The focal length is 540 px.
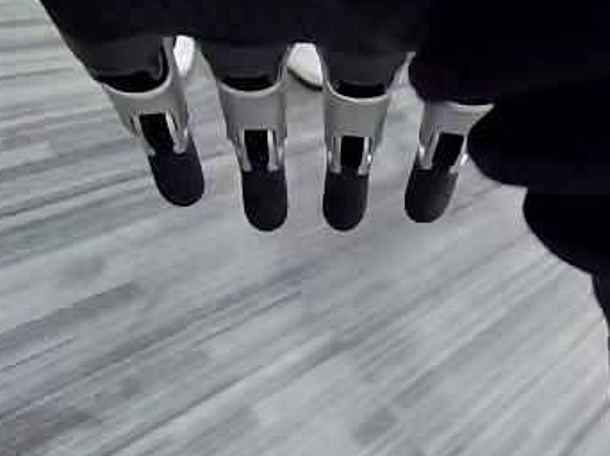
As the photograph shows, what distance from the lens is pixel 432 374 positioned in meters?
0.739

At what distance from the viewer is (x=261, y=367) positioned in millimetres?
692

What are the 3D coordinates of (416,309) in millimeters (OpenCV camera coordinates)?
(168, 122, 792)

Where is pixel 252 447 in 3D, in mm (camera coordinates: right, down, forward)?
(-63, 264, 632)

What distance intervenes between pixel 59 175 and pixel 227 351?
31.4cm

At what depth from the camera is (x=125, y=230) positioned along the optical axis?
741 millimetres

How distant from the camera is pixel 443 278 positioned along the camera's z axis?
84.1 centimetres

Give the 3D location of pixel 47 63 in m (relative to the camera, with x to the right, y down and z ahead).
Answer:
(-0.358, -0.227, 0.856)

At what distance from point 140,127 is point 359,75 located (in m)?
0.069

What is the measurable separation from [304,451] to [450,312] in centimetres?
32.0

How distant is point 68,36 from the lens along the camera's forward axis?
0.367 ft

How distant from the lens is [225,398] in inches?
25.93

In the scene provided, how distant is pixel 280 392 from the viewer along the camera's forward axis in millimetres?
677

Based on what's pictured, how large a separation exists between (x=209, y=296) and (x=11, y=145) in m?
0.312

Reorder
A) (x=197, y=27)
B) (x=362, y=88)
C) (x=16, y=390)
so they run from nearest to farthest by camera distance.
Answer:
(x=197, y=27) < (x=362, y=88) < (x=16, y=390)

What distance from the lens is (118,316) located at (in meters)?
0.674

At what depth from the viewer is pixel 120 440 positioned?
0.598m

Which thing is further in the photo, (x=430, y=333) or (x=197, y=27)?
(x=430, y=333)

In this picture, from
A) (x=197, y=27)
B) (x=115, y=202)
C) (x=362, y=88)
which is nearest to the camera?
(x=197, y=27)

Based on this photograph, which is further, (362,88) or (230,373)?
(230,373)

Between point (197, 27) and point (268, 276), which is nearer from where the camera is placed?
point (197, 27)

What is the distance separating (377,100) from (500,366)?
2.450ft

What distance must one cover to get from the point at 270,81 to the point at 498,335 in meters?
0.763
